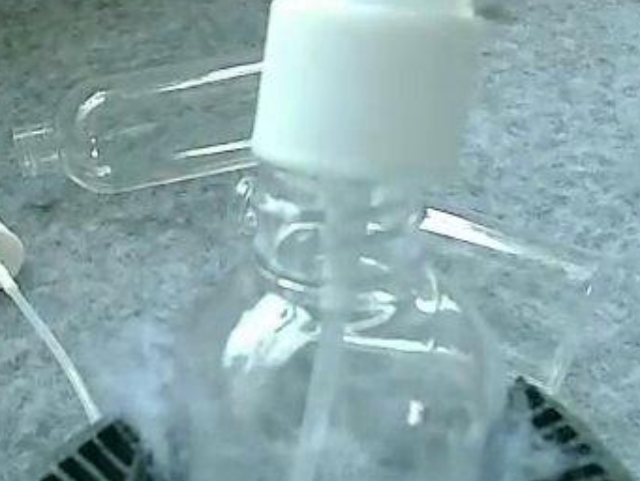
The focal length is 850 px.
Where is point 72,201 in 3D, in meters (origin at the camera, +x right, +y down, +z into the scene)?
(-0.091, -0.014, 0.304)

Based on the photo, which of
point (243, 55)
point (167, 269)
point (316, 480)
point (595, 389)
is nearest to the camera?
point (316, 480)

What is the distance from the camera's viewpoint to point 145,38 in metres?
0.39

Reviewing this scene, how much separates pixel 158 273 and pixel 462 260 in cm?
10.1

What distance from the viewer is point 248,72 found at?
0.31 meters

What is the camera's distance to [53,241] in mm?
289

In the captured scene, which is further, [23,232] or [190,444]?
[23,232]

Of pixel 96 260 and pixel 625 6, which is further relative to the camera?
pixel 625 6

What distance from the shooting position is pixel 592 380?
25.6 cm

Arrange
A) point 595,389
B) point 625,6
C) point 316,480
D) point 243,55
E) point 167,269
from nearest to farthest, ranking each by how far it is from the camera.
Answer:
1. point 316,480
2. point 595,389
3. point 167,269
4. point 243,55
5. point 625,6

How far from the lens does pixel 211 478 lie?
0.382 feet

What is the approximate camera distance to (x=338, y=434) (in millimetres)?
112

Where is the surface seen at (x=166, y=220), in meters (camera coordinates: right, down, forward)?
(-0.055, -0.007, 0.299)

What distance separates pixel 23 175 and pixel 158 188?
0.176 feet

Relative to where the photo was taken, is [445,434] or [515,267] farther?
[515,267]

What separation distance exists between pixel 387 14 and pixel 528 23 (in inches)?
12.76

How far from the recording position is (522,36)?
15.63 inches

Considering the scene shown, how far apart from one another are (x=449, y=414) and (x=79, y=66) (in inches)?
11.94

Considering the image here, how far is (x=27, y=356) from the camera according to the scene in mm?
251

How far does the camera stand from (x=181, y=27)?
39.9cm

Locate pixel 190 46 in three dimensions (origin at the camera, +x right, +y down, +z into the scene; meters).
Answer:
(-0.059, -0.089, 0.387)

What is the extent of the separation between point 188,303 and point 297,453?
0.16 m

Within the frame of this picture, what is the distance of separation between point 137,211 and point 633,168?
18.2 cm
